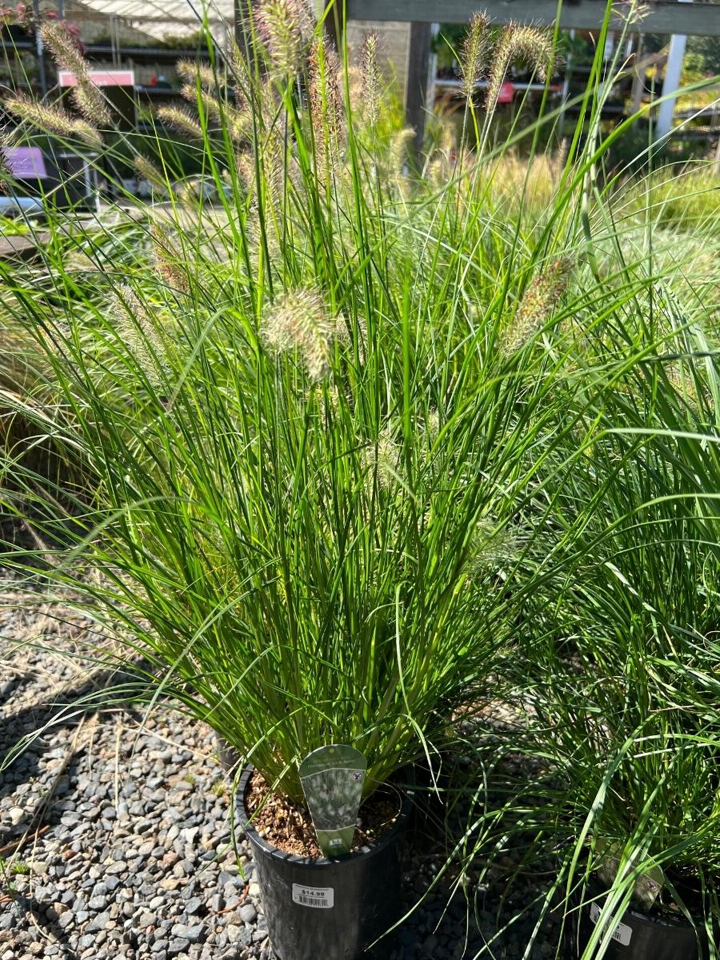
Judging by the image, how wide do you think the pot rim at (318,859) is, in m? Use a full sentence. For the pot rim at (318,859), the width is 0.18 meters.
Tell me the distance from the camera to the pot rim at (318,859). I need it in m. Use a full sentence. Measured from the camera, the pot rim at (318,859) is 1.38 meters away.
Measure the width of the plant label tag at (333,794) from the image. I need it in m. Use a full sentence. To grasp the plant label tag at (333,794), the gripper must open about 0.06 meters.
